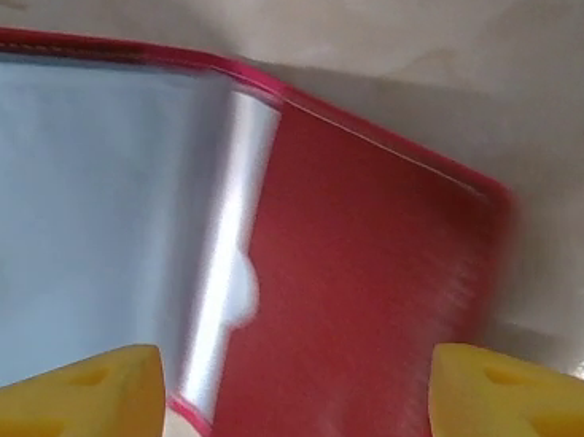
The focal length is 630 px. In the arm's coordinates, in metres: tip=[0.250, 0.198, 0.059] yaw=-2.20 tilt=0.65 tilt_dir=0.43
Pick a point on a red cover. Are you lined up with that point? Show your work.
Red cover: at (379, 235)
Where the gripper would land if lowered straight down: (412, 283)
Error right in the image ≈ -0.008 m
Error up in the image ≈ 0.009 m
Image right, in the arm's axes = (cos(yaw), sin(yaw)) = (cos(-2.20), sin(-2.20)) = (-0.589, -0.808)
Image up, in the arm's axes = (-sin(yaw), cos(yaw)) = (0.808, -0.589)
Move = error right · image right + error up · image up = -0.008 · (-0.589, -0.808) + 0.009 · (0.808, -0.589) = (0.012, 0.001) m
Goal = tip + move = (0.250, 0.198) + (0.012, 0.001) = (0.262, 0.199) m
Length of the move = √(0.012² + 0.001²) = 0.012 m
Lined up (within 0.02 m)? 0.012 < 0.02, so yes
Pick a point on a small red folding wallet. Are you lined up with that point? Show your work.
Small red folding wallet: at (54, 199)
Where the gripper would land if lowered straight down: (412, 283)
Error right in the image ≈ -0.070 m
Error up in the image ≈ 0.016 m
Image right, in the arm's axes = (cos(yaw), sin(yaw)) = (cos(-2.20), sin(-2.20)) = (-0.589, -0.808)
Image up, in the arm's axes = (-sin(yaw), cos(yaw)) = (0.808, -0.589)
Move = error right · image right + error up · image up = -0.070 · (-0.589, -0.808) + 0.016 · (0.808, -0.589) = (0.054, 0.047) m
Goal = tip + move = (0.250, 0.198) + (0.054, 0.047) = (0.304, 0.245) m
Length of the move = √(0.054² + 0.047²) = 0.072 m
Lined up (within 0.02 m)? 0.072 ≥ 0.02, so no
